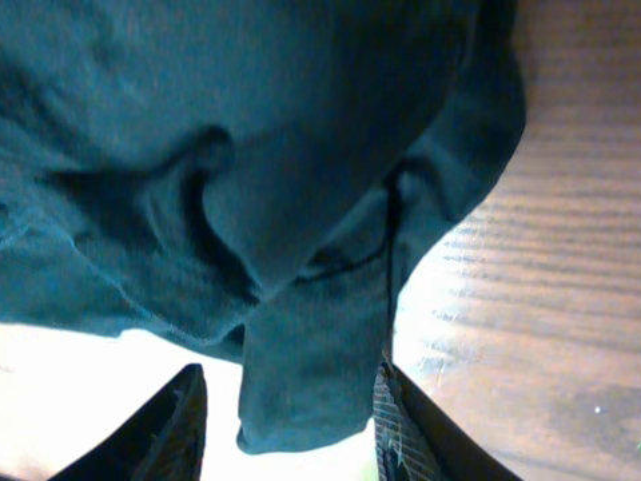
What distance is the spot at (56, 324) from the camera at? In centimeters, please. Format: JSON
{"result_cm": 19.0}

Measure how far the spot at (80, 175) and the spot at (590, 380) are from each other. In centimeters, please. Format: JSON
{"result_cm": 18.6}

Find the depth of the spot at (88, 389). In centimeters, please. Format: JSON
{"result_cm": 23.7}

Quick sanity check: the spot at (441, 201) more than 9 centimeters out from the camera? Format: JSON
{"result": true}

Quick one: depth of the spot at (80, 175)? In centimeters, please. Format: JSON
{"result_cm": 12.3}

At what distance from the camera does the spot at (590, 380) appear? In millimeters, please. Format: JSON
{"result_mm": 163}

